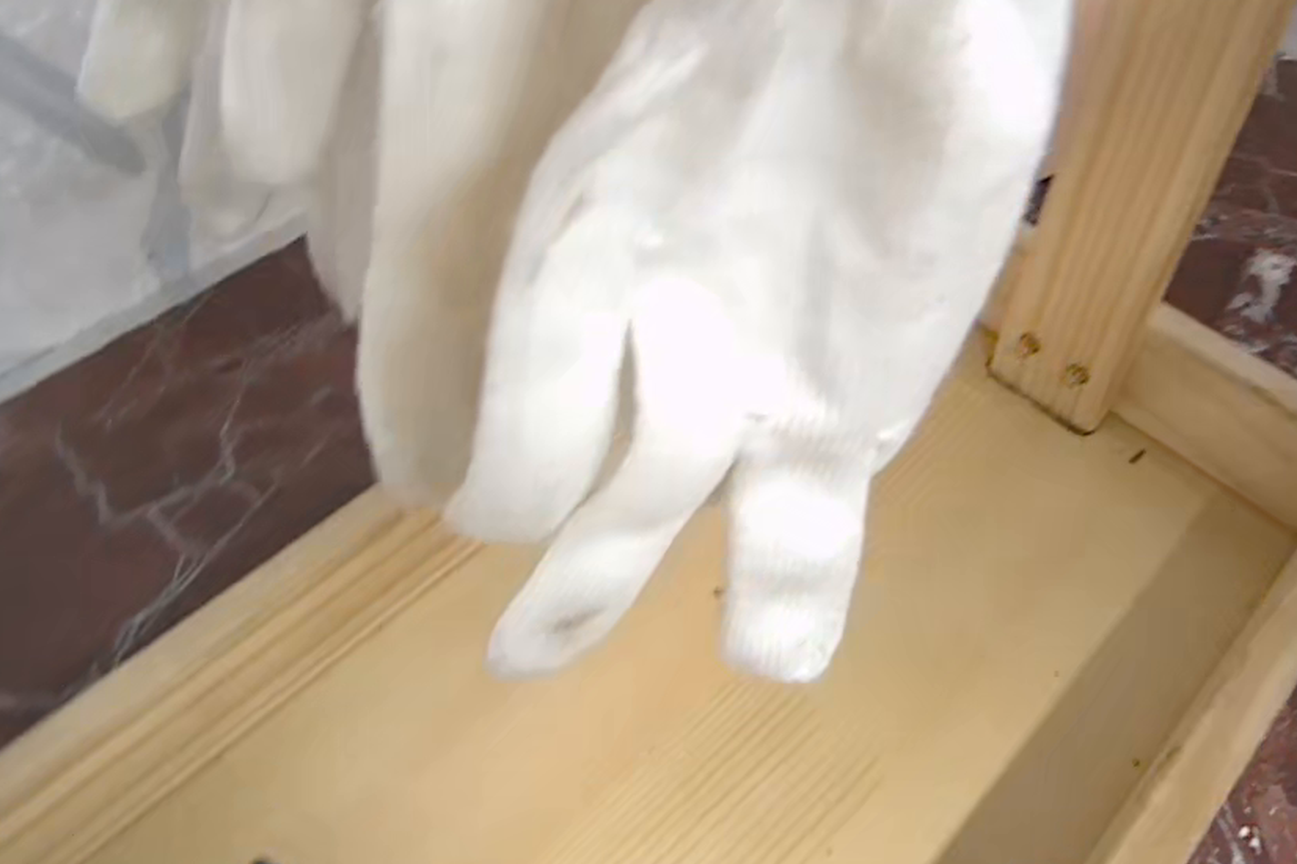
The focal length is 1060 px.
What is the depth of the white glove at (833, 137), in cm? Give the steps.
True size ≈ 6.1 cm
Opposite edges: (622, 46), (1018, 217)
Size in pixels = sqrt((1018 - 622)^2 + (217 - 46)^2) = 431 px
Distance = focal length * true size / size in pixels = 1060 * 6.1 / 431 = 15.0 cm
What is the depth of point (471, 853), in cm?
31.8
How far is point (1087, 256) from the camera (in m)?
0.38
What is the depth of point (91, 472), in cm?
41.6
